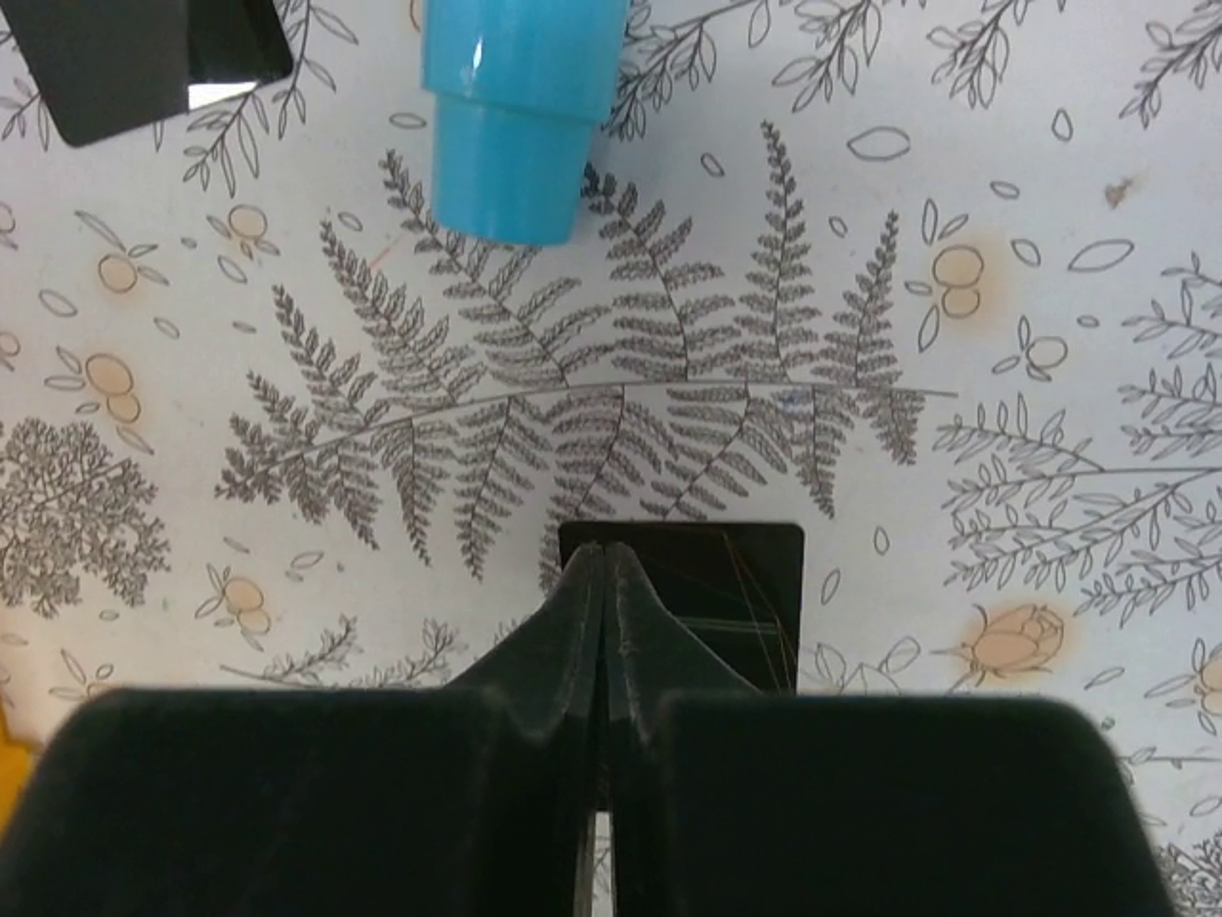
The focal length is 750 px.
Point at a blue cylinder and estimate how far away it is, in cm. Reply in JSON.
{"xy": [520, 71], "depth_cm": 10.9}
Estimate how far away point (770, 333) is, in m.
0.146
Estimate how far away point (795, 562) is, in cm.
16.4
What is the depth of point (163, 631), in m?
0.194
